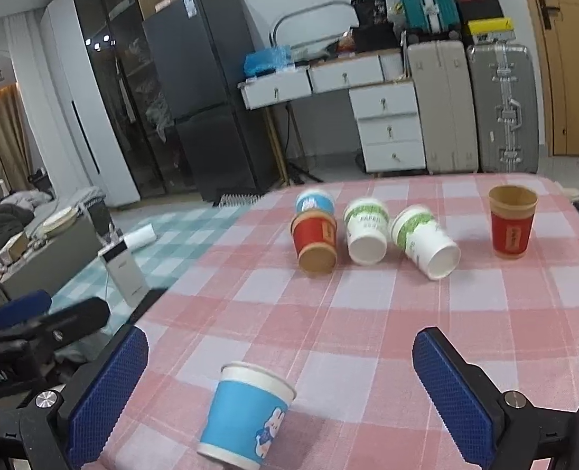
Can you tell how far the point at (36, 243) is from the camera, in m? Leave out the unit.
1.00
What's nearer the camera in this picture, the point at (434, 110) or the point at (471, 53)?
point at (471, 53)
If I'm looking through this camera, how far away is the point at (230, 144), in m? Leave out the unit.
2.25
How far into the scene is the point at (196, 124), counting from the camera, in m? Leave out the unit.
2.27
